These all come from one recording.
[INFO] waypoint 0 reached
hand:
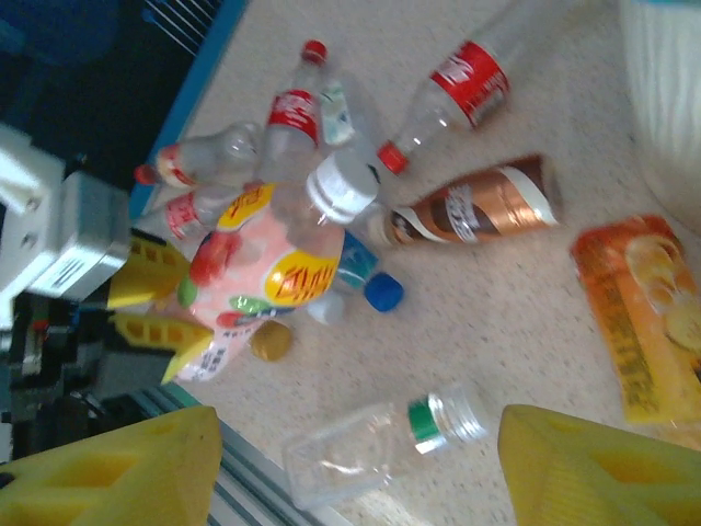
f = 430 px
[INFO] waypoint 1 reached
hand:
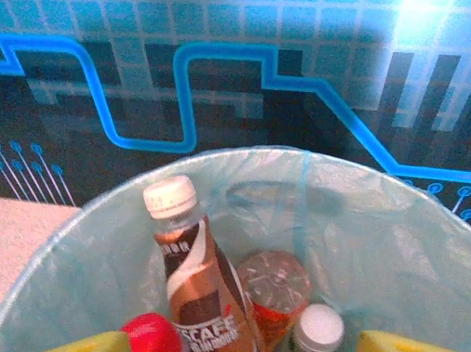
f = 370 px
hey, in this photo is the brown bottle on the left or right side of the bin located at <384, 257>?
Left

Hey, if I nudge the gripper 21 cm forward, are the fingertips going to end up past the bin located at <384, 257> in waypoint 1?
Yes

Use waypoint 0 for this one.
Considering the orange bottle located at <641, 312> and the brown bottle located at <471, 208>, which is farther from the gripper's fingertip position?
The brown bottle

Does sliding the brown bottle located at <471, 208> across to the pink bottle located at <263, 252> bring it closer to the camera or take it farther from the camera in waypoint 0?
Closer

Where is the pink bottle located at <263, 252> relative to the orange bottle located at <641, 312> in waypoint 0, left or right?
Left

